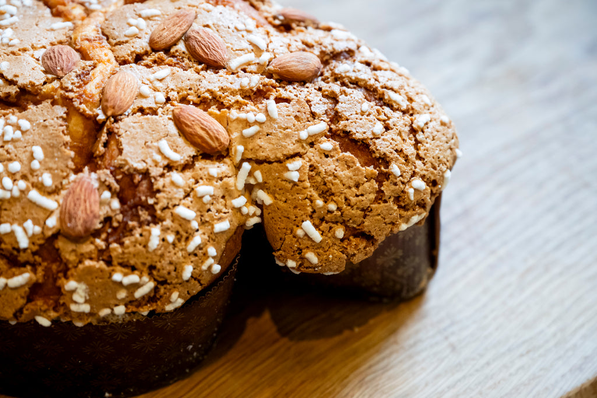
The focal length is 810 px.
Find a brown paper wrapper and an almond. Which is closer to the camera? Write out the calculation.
Brown paper wrapper: at (371, 273), depth ≈ 34.2 cm
Almond: at (80, 208), depth ≈ 27.6 cm
Comparison: 27.6 < 34.2
Closer to the camera: almond
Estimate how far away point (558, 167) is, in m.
0.434
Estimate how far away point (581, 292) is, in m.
0.374
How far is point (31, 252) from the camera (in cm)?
28.0
